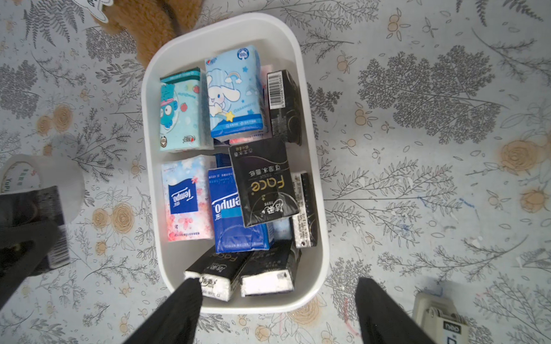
Does the tape roll located at (41, 175) appear closer to the camera than point (271, 80) in this picture? -> no
Camera-to-white storage box located at (226, 25) range? -> 193 mm, roughly.
Camera-wise, point (438, 314) or point (174, 322), which is closer? -> Looks like point (174, 322).
Not the pixel distance, the real one: how far is point (471, 260) from the white storage box located at (226, 25)? -> Around 307 mm, point to point.
In three-dimensional space, how far apart are point (315, 43) and the tape roll located at (41, 175)? -> Straight line: 375 mm.
please estimate depth for point (471, 260) -> Estimated at 202 mm.
What is the distance between the camera and point (315, 43)? -> Point (315, 43) sits about 238 mm away.
depth of point (97, 15) -> Roughly 225 mm.
